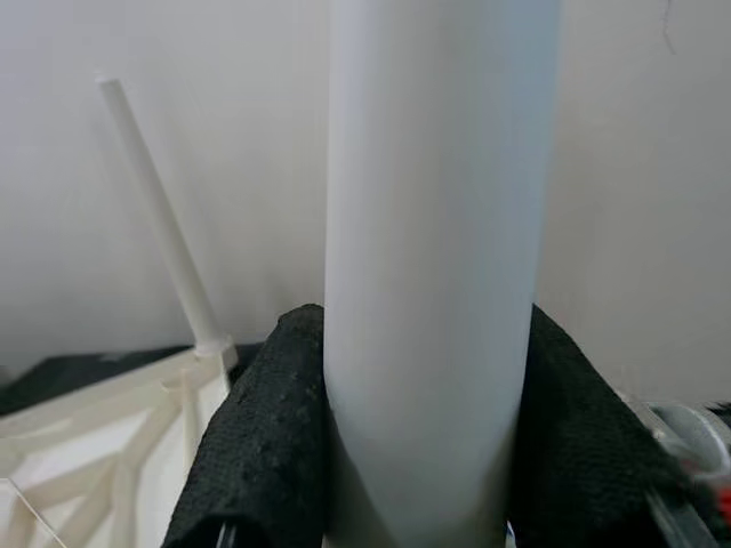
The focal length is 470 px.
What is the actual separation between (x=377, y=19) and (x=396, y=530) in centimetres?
6.8

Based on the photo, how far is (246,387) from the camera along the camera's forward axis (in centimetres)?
6.5

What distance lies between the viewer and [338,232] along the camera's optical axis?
2.54 inches

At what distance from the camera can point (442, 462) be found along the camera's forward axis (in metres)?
0.062

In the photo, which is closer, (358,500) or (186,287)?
(358,500)

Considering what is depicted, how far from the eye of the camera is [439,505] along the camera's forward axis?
2.50 inches

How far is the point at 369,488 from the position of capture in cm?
6.5

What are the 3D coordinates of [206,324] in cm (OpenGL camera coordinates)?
(-19.3, -6.0, -54.5)

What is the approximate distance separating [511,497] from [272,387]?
0.039 m

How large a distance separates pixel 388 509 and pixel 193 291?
0.512 m

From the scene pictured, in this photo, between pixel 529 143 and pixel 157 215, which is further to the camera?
pixel 157 215

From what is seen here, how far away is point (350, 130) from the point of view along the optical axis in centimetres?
6.1

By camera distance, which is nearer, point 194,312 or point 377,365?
point 377,365

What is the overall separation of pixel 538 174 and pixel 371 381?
3.5 centimetres

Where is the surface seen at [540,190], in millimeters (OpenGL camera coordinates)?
(23, 11, -62)

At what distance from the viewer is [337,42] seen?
0.203ft

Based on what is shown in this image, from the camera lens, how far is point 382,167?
59 millimetres

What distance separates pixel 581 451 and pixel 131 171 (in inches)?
20.93

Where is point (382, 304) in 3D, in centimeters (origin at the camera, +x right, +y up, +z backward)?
(0.2, -0.4, -6.1)

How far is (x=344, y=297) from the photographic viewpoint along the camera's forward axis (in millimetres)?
64
